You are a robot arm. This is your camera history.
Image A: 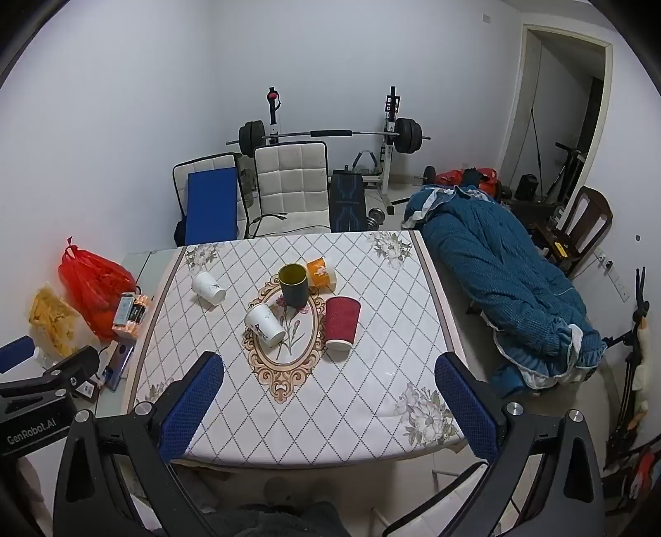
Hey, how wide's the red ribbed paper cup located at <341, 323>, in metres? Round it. Roughly 0.07 metres.
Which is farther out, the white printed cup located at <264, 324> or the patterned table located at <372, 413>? The white printed cup is further.
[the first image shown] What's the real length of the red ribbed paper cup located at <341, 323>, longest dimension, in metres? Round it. 0.12 metres, roughly.
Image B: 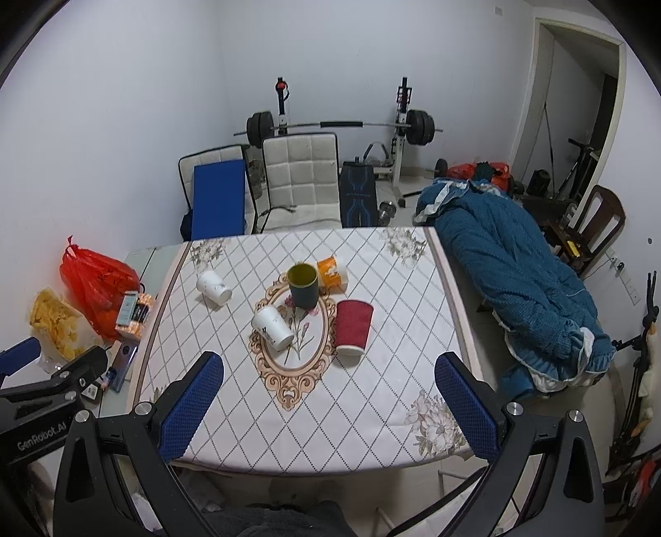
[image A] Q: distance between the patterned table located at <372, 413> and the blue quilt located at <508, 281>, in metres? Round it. Best guess: 1.10 metres.
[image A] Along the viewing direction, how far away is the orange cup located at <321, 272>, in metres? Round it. The camera is 0.66 metres from the orange cup located at <321, 272>.
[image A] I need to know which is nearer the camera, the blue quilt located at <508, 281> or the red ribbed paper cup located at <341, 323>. It looks like the red ribbed paper cup is nearer.
